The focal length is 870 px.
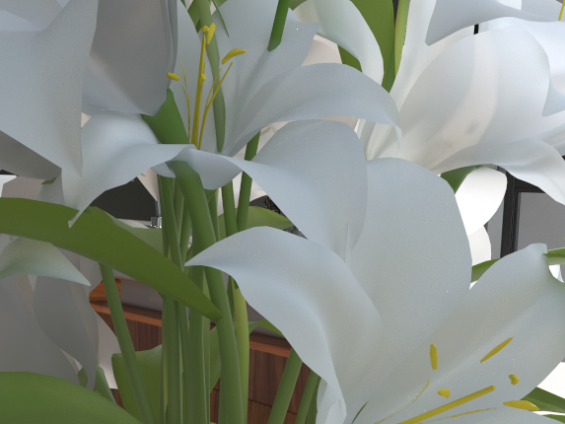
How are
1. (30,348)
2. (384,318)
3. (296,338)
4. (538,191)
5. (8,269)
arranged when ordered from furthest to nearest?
(538,191) → (30,348) → (384,318) → (8,269) → (296,338)

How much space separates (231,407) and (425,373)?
0.09 m

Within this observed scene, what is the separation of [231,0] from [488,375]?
208 millimetres

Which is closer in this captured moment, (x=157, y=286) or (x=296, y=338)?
(x=296, y=338)

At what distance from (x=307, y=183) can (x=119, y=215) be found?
7.14 feet

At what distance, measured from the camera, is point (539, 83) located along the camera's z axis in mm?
377

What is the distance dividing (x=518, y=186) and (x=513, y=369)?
4.34 feet

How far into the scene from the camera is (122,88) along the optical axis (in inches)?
12.8

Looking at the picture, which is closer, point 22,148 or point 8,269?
point 8,269

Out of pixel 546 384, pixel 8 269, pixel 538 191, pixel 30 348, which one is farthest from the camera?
pixel 538 191

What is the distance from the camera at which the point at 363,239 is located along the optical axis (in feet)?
1.13

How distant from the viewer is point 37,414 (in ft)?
1.05

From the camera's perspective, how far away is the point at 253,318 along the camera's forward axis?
1.56m

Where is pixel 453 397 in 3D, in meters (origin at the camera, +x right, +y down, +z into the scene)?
(0.07, 0.08, 0.36)

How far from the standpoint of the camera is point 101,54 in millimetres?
305

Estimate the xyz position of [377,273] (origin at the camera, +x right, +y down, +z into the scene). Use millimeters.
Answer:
(38, 25, 361)

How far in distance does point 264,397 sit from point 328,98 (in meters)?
1.07

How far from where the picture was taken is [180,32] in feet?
1.30

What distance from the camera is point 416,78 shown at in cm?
42

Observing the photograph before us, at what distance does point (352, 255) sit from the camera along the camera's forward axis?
338 mm

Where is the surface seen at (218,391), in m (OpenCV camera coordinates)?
(-0.11, 0.30, 1.46)

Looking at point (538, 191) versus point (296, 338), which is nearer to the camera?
point (296, 338)

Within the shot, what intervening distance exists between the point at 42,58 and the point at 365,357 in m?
0.17
